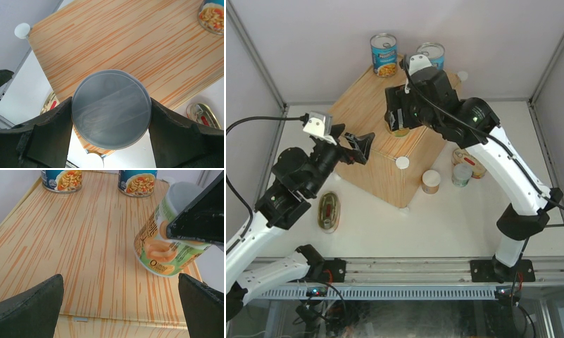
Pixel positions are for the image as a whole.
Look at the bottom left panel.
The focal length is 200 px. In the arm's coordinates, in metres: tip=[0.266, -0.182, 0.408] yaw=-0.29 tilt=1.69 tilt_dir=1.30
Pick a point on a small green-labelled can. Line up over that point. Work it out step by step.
Small green-labelled can: at (164, 246)
Where the gripper would land: (109, 328)
Offset right in the image ≈ 0.050 m
Offset up in the image ≈ 0.063 m
Image right, in the arm's axes = (cos(yaw), sin(yaw)) = (cos(-0.29), sin(-0.29)) = (0.958, -0.286)
Image up, in the arm's axes = (-sin(yaw), cos(yaw)) = (0.286, 0.958)
Move = offset right × image right + offset up × image up = 0.050 × (0.958, -0.286) + 0.063 × (0.286, 0.958) = (0.066, 0.046) m
New position = tip + move = (0.266, -0.182) + (0.066, 0.046) = (0.332, -0.136) m
Distance to move = √(0.066² + 0.046²) = 0.080 m
Lined up before the move (within 0.02 m)? 0.080 ≥ 0.02, so no
